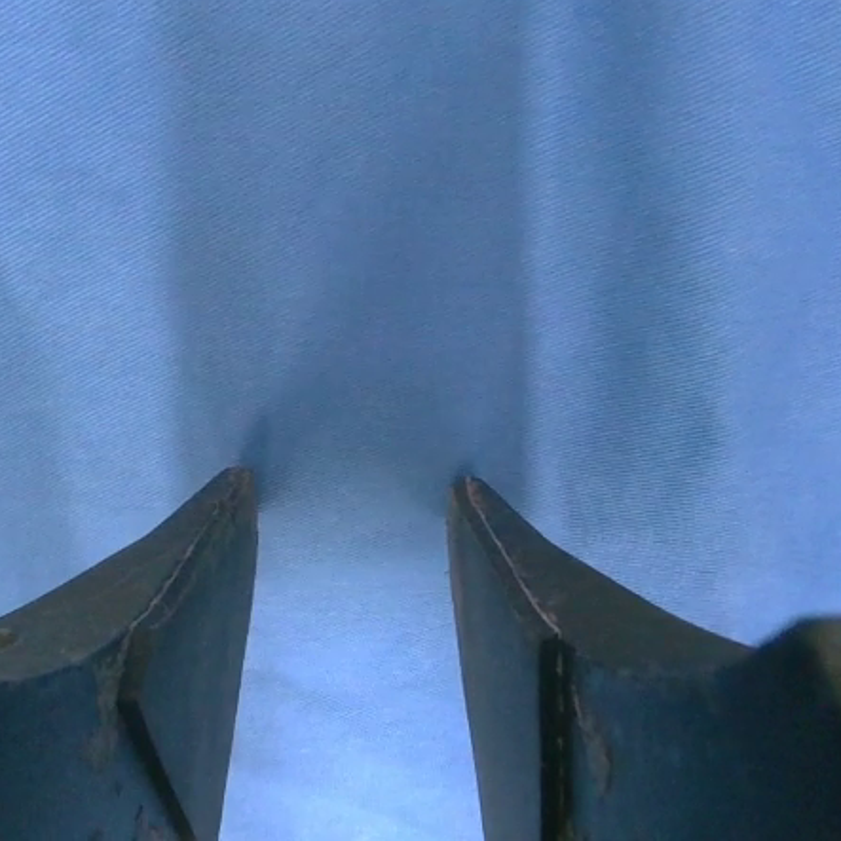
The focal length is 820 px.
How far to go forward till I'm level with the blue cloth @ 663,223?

Approximately 0.02 m.

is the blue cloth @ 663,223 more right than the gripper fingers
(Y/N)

Y

